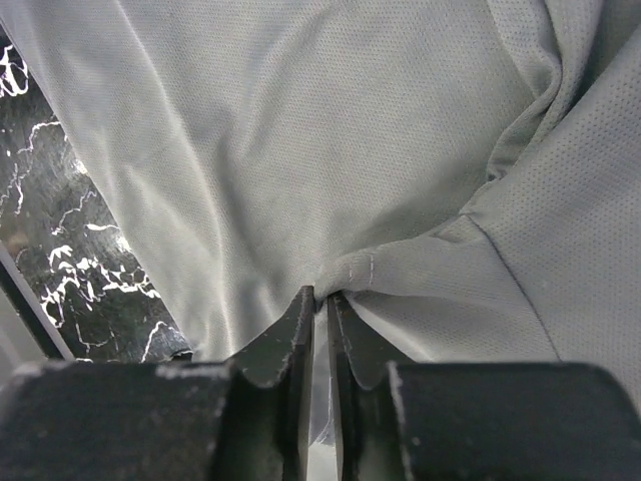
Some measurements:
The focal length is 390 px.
What's the distance from the claw tips to the grey t-shirt at (x=300, y=150)? [metres]

0.064 metres

